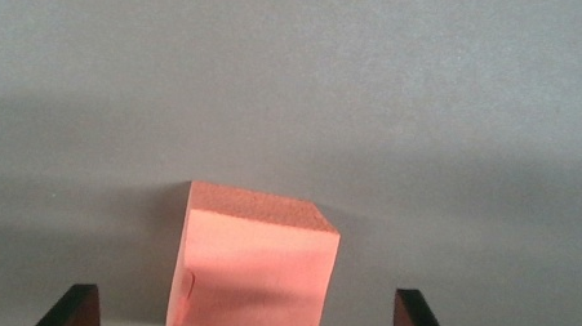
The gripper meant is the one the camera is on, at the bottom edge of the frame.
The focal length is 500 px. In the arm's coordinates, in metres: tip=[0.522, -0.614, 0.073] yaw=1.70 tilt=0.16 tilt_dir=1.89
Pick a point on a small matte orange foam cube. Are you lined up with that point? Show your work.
Small matte orange foam cube: pixel (256, 257)
Going straight down, the gripper lands at: (242, 294)
Offset right in the picture: about 0.005 m
Offset up in the picture: about 0.013 m
Picture right, in the arm's axes = (cos(yaw), sin(yaw)) = (cos(1.70), sin(1.70)) = (-0.129, 0.992)
Picture up, in the arm's axes = (-sin(yaw), cos(yaw)) = (-0.992, -0.129)
Move = offset right * picture right + offset up * picture up = 0.005 * (-0.129, 0.992) + 0.013 * (-0.992, -0.129) = (-0.014, 0.003) m
Goal = tip + move = (0.522, -0.614) + (-0.014, 0.003) = (0.508, -0.611) m
Length of the move = sqrt((-0.014)^2 + 0.003^2) = 0.014 m
Lined up (within 0.02 m)? 0.014 < 0.02, so yes
